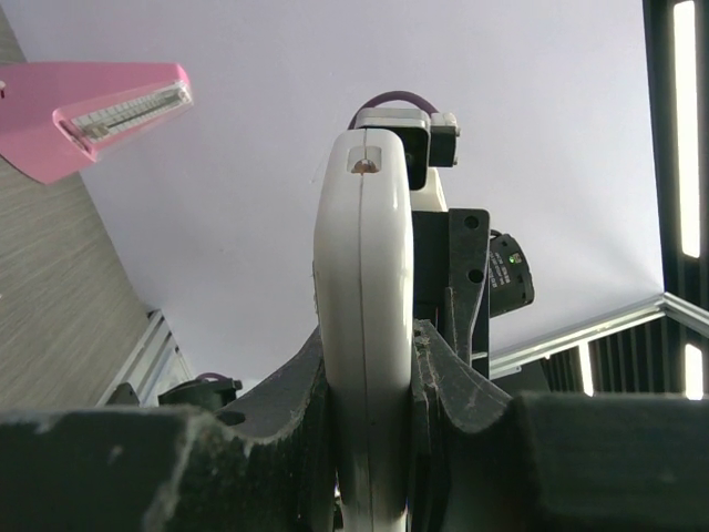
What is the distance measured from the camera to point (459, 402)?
0.08 metres

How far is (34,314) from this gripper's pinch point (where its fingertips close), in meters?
0.48

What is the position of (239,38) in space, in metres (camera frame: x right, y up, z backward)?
(-0.164, 0.329, -0.702)

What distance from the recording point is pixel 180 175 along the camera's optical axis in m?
0.74

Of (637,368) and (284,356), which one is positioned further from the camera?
(637,368)

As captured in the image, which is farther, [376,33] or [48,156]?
[376,33]

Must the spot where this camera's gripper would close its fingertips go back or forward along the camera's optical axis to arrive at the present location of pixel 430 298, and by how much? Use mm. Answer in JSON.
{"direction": "forward", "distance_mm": 101}

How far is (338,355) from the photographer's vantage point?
0.279 ft

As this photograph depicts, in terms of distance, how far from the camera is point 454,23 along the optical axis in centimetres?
73.3

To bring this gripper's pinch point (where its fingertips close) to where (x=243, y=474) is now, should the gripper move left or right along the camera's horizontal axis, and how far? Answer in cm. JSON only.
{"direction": "left", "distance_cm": 1.8}

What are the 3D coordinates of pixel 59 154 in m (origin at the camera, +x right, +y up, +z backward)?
(-0.327, 0.124, -0.551)

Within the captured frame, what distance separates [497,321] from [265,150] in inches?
20.54

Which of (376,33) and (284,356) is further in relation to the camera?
(284,356)

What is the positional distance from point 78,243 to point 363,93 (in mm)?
452

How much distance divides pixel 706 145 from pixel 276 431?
2.72 metres

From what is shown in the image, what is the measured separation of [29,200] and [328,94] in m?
0.42

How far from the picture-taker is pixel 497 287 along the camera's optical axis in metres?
0.32

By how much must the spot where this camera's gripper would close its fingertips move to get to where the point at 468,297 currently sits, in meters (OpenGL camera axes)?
(0.047, 0.004, -0.075)

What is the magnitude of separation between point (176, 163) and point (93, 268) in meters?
0.20

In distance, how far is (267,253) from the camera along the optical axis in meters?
0.80

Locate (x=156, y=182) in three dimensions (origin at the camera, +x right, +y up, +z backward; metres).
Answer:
(-0.296, 0.126, -0.741)

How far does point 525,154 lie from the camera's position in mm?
810

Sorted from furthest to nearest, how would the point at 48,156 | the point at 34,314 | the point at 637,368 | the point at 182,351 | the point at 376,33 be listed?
the point at 637,368
the point at 182,351
the point at 376,33
the point at 48,156
the point at 34,314

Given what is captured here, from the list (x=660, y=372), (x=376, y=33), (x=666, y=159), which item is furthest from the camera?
(x=660, y=372)

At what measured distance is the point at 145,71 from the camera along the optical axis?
0.55 metres

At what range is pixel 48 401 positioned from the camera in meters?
0.48

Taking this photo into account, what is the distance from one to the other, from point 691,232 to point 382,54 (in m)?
2.40
